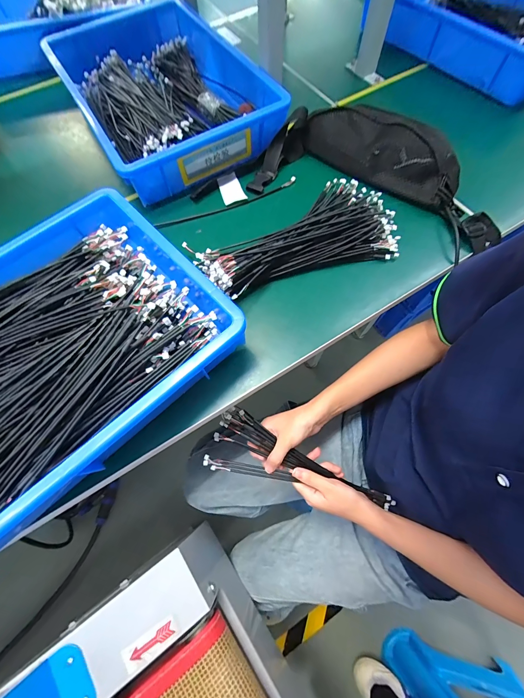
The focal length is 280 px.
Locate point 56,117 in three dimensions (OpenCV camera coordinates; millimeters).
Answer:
(-457, -514, 624)

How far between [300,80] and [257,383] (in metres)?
0.653

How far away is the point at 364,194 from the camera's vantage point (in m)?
0.430

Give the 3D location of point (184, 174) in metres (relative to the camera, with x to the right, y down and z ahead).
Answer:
(-0.124, -0.282, 0.452)

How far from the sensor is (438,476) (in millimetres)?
349

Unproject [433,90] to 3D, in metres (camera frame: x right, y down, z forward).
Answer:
(0.384, -0.578, 0.627)

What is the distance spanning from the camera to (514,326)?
234mm

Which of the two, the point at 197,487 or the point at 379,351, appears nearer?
the point at 379,351

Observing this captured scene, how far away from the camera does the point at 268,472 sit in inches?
15.77

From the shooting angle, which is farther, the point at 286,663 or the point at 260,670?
the point at 286,663

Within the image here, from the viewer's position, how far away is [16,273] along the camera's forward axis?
0.373 metres

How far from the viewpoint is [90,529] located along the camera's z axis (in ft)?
2.906

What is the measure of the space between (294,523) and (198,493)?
0.679 ft

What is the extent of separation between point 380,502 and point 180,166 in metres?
0.600

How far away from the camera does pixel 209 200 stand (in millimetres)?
479

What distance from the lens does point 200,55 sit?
61.0cm

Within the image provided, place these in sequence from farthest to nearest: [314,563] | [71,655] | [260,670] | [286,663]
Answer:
[286,663], [314,563], [260,670], [71,655]

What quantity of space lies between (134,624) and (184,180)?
0.815 metres

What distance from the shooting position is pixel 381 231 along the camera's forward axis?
40.9cm

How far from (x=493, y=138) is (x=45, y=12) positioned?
3.118 feet

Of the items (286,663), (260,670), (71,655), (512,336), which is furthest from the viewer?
(286,663)

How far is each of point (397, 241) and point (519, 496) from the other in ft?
1.081
